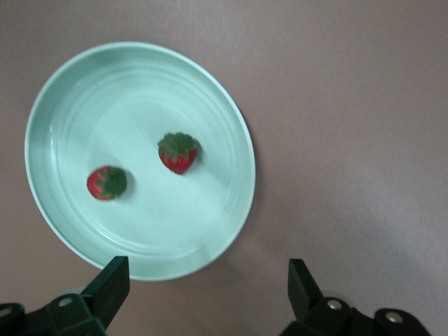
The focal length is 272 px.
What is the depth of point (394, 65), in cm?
20.7
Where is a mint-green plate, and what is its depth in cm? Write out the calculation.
Position in the image: (231, 118)
Edge pixels: (27, 123), (252, 197)
Size in the image = sqrt((252 - 27)^2 + (197 - 123)^2) = 237 px
Real size ≈ 19.8 cm
Distance from the camera = focal length * real size / size in the image = 272 * 19.8 / 237 = 22.7 cm
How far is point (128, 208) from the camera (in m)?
0.255
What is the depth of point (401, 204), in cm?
22.8
